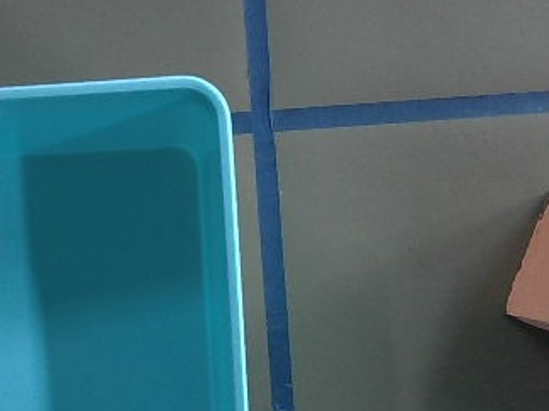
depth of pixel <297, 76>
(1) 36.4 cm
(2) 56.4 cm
(1) 36.4 cm
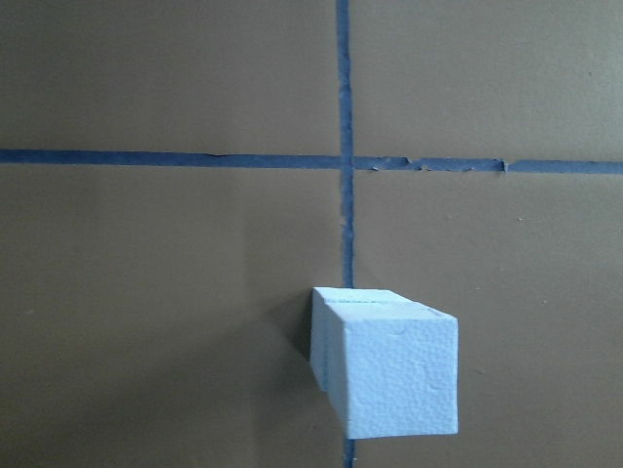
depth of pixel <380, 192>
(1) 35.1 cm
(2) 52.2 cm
(1) 35.1 cm
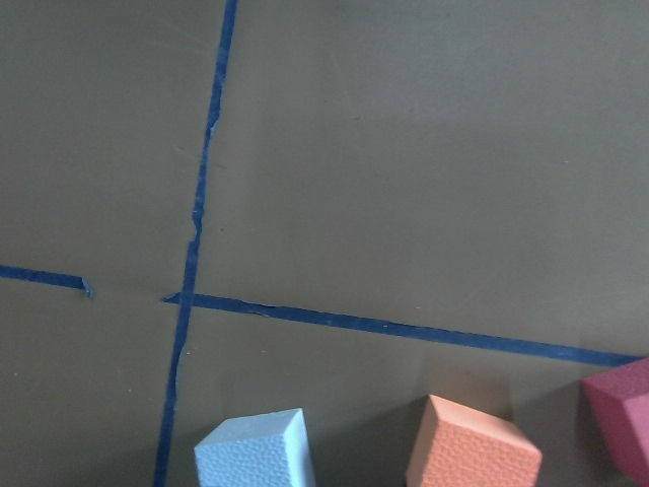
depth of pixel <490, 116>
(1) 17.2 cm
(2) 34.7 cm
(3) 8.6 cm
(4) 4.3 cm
(2) 34.7 cm
